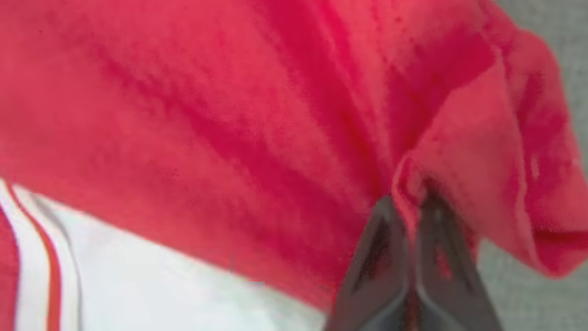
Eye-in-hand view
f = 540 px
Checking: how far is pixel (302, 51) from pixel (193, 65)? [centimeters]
2.6 cm.
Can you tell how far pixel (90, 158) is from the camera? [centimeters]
14.2 cm.
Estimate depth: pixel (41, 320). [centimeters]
16.4 cm.
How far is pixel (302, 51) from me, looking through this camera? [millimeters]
123 mm.
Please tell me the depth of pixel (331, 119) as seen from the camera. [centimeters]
12.4 cm.
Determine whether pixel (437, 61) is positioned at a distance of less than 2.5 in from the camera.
No.
